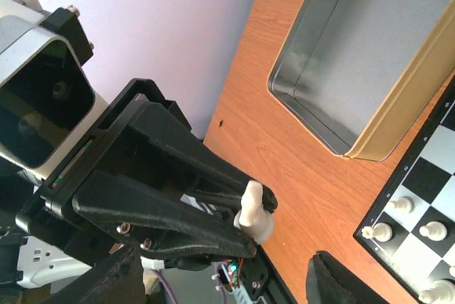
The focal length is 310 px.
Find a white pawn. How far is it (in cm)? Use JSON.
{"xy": [382, 232], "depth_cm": 29.2}
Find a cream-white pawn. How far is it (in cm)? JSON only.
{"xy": [442, 291], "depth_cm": 24.0}
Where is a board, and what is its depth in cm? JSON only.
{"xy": [434, 173], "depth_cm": 26.6}
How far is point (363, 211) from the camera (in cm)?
34.1
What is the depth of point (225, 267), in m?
0.57
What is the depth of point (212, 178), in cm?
14.3
